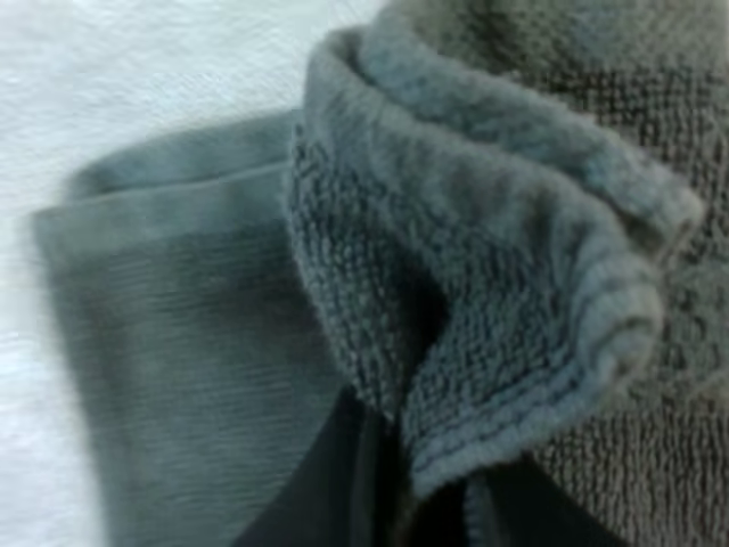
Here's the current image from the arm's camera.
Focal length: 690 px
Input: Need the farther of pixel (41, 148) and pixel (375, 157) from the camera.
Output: pixel (41, 148)
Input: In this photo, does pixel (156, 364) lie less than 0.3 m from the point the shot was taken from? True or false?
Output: True
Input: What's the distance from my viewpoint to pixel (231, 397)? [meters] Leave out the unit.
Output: 0.172
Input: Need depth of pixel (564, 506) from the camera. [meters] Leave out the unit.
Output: 0.077
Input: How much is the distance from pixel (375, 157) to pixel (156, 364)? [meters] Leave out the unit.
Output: 0.095
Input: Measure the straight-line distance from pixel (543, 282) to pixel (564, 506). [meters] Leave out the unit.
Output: 0.033
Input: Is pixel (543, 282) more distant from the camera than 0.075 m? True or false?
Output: True
